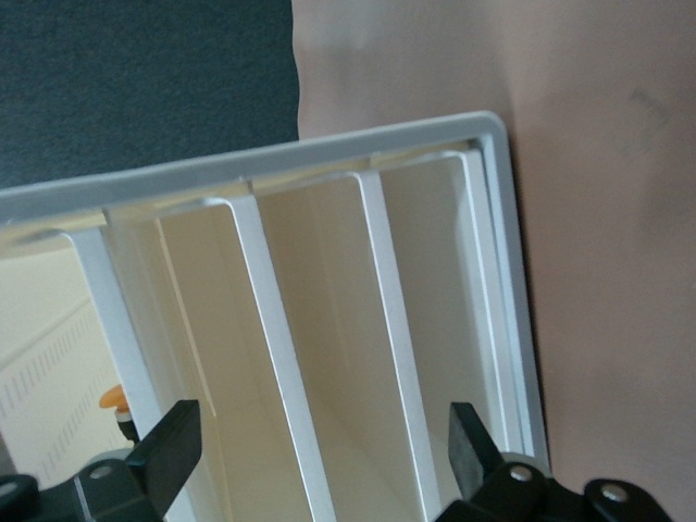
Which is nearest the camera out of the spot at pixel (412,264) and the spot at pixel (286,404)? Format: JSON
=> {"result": "spot at pixel (286,404)"}
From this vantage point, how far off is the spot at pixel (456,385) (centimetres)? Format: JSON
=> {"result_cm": 32.0}
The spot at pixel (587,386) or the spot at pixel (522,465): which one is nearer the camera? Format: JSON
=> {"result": "spot at pixel (522,465)"}
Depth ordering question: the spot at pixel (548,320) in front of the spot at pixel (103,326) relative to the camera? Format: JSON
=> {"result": false}
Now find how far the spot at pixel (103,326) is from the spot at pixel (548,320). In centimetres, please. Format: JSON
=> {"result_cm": 23.7}
